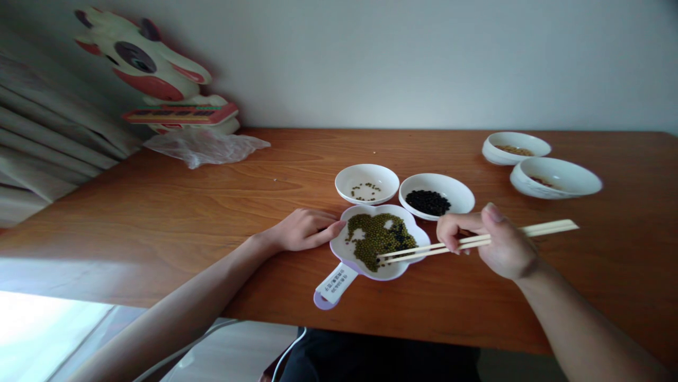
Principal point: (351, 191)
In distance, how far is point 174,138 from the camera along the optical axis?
0.42 meters

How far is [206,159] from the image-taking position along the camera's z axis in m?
0.40

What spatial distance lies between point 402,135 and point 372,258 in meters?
0.45

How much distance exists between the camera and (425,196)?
0.32 metres

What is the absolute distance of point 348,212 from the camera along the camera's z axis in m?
0.28

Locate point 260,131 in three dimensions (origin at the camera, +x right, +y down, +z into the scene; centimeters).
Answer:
(-31.5, -27.5, 56.7)

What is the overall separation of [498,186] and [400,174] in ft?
0.68

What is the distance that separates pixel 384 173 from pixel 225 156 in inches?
16.60

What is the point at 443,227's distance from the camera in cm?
17.7

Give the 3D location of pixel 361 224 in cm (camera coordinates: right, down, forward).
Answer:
(1.8, 7.8, 29.3)

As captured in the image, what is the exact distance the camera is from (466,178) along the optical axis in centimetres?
37.1

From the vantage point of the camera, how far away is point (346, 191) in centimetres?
33.4

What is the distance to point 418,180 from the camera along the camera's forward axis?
12.28 inches

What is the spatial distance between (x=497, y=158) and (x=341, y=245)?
41.9 cm

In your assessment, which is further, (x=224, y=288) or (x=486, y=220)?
(x=224, y=288)

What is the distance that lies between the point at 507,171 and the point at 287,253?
52.5 centimetres

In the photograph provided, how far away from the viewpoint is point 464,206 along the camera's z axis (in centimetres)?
26.6

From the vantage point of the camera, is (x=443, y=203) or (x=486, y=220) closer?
(x=486, y=220)

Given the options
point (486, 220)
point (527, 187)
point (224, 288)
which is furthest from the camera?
point (527, 187)

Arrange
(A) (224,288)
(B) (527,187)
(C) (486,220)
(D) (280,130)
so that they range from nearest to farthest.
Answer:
(C) (486,220), (A) (224,288), (B) (527,187), (D) (280,130)

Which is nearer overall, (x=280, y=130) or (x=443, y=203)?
(x=443, y=203)

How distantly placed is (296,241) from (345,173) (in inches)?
7.12

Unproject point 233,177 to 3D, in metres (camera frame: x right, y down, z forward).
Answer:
(-0.289, -0.047, 0.401)
